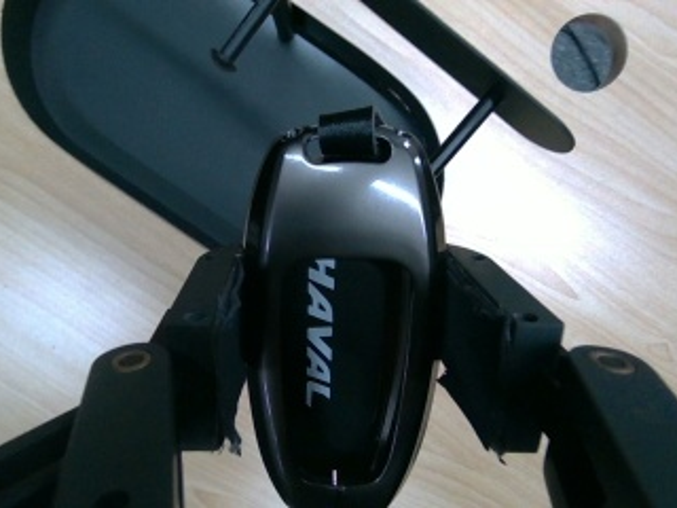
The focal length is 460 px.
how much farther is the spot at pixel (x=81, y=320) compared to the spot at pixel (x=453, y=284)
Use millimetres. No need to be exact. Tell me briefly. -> Just about 227 mm.
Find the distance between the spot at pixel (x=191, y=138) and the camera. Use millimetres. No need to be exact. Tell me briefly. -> Roughly 306 mm.
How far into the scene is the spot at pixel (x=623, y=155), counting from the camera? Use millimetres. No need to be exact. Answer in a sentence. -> That's 327 mm.
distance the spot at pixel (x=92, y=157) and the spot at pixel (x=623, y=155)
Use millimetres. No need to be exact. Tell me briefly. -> About 363 mm apart.
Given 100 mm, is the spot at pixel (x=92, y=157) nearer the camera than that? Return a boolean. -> False
